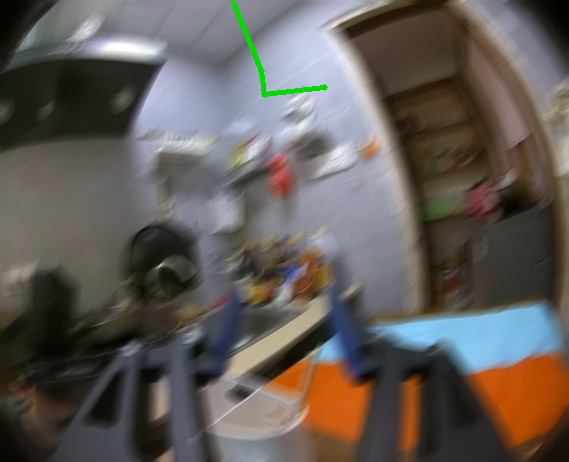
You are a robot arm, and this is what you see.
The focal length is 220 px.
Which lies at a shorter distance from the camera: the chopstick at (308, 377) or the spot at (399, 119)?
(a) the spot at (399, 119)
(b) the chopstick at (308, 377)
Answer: (b) the chopstick at (308, 377)
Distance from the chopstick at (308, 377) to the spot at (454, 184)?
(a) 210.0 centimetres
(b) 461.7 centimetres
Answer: (a) 210.0 centimetres
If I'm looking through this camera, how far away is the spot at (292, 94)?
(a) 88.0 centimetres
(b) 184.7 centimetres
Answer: (a) 88.0 centimetres
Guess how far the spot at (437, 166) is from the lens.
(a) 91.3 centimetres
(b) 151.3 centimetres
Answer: (b) 151.3 centimetres
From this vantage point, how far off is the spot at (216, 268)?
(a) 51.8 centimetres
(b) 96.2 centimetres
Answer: (b) 96.2 centimetres
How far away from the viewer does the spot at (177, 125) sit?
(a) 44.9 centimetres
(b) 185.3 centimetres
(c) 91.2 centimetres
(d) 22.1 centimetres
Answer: (c) 91.2 centimetres
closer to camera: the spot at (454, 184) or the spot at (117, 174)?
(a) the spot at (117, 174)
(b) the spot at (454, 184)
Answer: (a) the spot at (117, 174)
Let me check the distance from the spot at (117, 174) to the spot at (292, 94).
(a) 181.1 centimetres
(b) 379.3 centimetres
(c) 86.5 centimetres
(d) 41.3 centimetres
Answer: (c) 86.5 centimetres
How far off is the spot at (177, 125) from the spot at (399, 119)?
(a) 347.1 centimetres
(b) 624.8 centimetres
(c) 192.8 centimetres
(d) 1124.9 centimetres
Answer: (c) 192.8 centimetres
